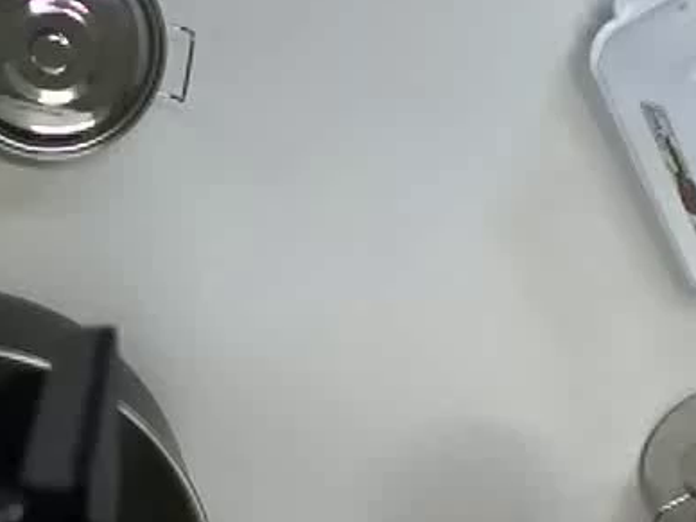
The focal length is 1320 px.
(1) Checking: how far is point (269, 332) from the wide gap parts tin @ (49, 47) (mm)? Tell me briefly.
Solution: Estimated: 191 millimeters.
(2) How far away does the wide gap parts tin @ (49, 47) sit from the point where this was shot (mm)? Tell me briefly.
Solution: 568 millimeters or so.
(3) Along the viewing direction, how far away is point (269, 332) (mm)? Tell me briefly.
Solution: 674 millimeters.
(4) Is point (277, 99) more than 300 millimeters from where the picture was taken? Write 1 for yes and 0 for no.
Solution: 1
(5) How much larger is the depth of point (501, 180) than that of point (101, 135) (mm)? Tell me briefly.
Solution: Just about 97 millimeters.
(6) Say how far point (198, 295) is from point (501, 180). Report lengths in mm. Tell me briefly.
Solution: Roughly 165 millimeters.
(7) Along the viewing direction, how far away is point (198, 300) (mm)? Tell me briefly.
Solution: It's 659 millimeters away.
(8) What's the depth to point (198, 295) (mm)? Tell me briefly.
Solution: 658 millimeters or so.
